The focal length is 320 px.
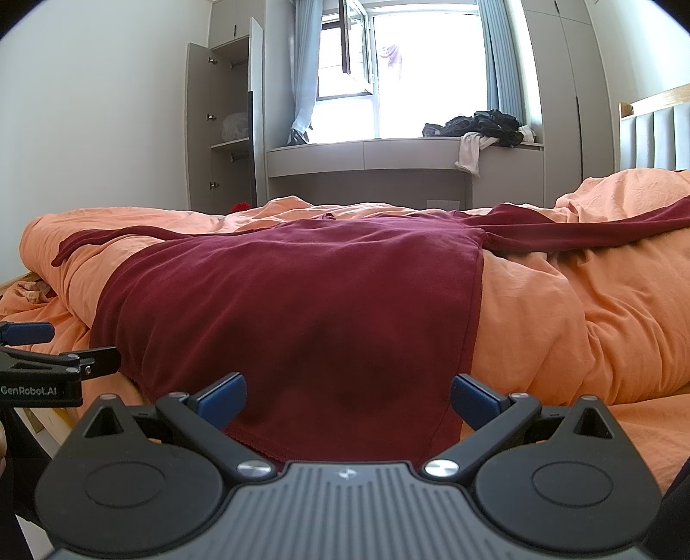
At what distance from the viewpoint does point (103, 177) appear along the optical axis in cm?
131.6

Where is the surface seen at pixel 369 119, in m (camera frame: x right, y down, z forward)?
(0.167, -1.516, 2.372)

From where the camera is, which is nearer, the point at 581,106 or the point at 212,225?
the point at 212,225

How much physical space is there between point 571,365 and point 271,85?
2.47 m

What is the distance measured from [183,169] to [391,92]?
181.0 centimetres

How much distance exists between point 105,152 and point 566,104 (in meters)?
2.80

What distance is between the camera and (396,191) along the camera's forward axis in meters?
2.38

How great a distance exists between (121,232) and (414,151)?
1.75m

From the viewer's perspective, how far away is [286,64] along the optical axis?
203.4 cm

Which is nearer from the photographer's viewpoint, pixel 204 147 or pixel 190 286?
pixel 190 286

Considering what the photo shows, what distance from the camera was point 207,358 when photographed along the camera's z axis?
206 mm

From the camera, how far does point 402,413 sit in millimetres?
198

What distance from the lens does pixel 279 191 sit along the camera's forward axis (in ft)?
7.28

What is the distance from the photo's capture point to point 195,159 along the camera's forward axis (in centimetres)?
199.1

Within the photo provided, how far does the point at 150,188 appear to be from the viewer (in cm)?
167.1

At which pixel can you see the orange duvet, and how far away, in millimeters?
(582, 323), 201 millimeters

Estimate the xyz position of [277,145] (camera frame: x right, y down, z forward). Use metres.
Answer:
(-0.528, -1.130, 2.094)

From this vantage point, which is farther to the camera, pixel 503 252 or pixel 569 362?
pixel 503 252
